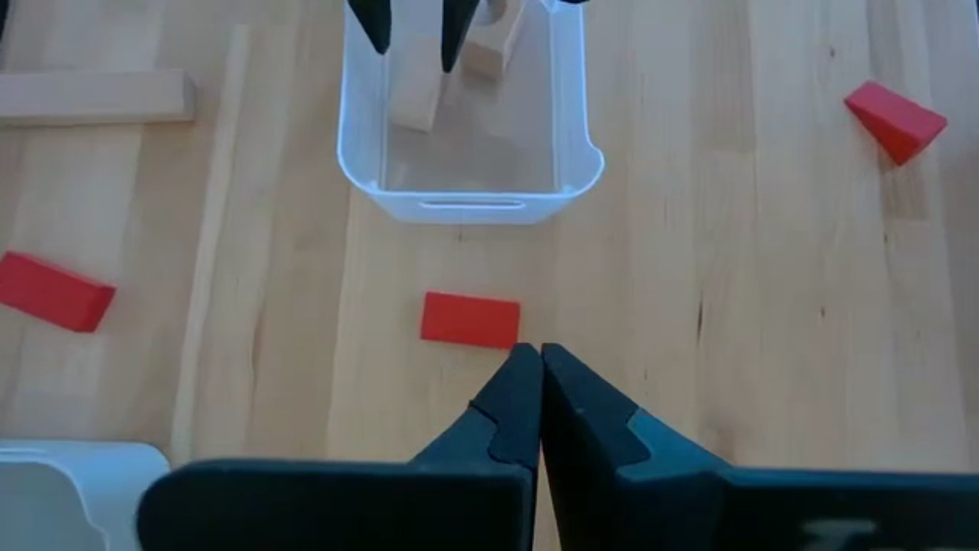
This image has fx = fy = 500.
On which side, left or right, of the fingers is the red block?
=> Left.
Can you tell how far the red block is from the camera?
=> Approximately 311 millimetres.
